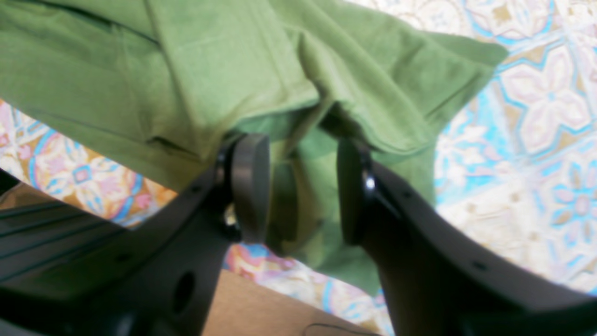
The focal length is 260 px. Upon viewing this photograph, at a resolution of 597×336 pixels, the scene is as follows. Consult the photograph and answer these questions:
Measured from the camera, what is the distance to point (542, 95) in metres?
0.192

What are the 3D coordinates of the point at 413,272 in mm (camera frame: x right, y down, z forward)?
(30, 27, 67)

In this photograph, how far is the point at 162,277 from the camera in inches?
2.36

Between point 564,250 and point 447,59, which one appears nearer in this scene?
point 447,59

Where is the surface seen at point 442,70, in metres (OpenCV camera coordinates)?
(0.090, -0.062, 0.160)

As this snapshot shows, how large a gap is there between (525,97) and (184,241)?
24.8 cm

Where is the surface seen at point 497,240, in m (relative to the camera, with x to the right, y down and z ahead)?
(0.152, 0.055, 0.194)

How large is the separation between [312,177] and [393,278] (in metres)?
0.109

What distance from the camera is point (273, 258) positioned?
0.634 feet

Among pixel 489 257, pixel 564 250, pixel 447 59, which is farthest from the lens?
pixel 564 250

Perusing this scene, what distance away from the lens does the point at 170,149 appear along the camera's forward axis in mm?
186

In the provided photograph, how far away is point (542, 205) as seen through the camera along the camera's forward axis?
0.637ft

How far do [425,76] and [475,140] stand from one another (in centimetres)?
7.1

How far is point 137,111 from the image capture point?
181 mm

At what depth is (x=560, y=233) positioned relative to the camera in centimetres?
19.5

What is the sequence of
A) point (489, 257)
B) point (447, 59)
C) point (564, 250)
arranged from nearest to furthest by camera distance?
point (489, 257) < point (447, 59) < point (564, 250)

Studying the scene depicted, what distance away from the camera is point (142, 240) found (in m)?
0.062

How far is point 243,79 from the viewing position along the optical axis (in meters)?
0.175

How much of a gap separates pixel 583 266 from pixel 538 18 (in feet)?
0.643

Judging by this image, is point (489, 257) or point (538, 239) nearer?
point (489, 257)

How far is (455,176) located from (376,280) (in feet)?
0.325

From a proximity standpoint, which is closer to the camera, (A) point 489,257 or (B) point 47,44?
(A) point 489,257

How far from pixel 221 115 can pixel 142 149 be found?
70mm
